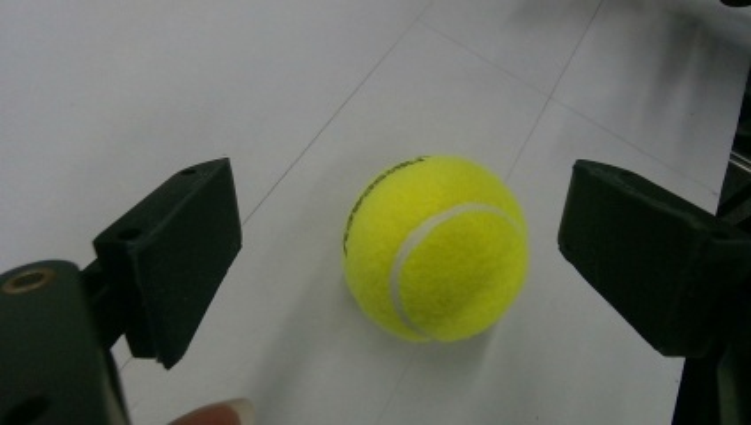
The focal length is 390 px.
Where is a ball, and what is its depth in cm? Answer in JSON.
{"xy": [434, 247], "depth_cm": 11.3}
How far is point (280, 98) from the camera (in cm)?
19.8
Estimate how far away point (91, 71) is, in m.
0.186
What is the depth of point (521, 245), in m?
0.127
